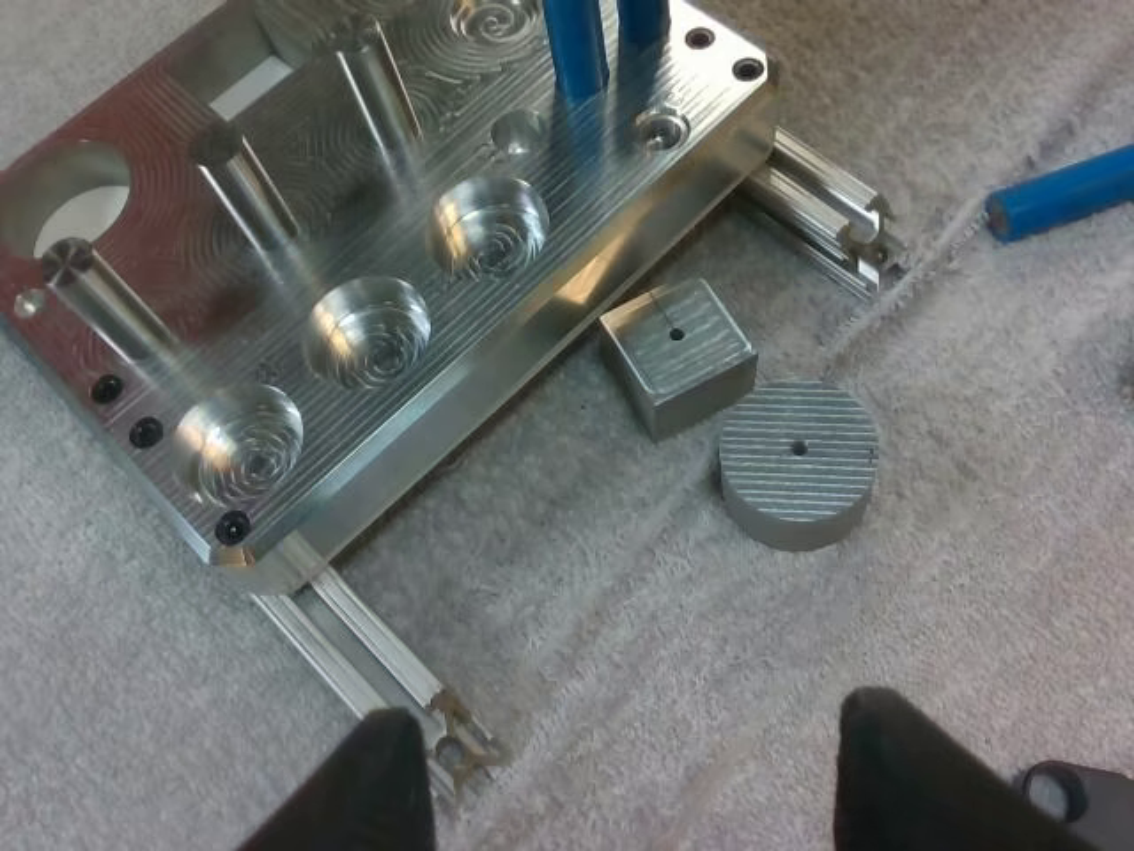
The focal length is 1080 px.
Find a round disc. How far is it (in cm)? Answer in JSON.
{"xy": [798, 461], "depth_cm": 33.6}
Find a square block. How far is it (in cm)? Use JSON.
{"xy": [677, 360], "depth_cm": 35.5}
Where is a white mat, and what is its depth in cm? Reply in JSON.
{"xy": [993, 587], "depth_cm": 34.1}
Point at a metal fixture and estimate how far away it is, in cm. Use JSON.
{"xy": [603, 178], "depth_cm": 35.4}
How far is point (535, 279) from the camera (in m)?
0.342
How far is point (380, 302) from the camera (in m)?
0.347
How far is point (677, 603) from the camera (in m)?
0.350
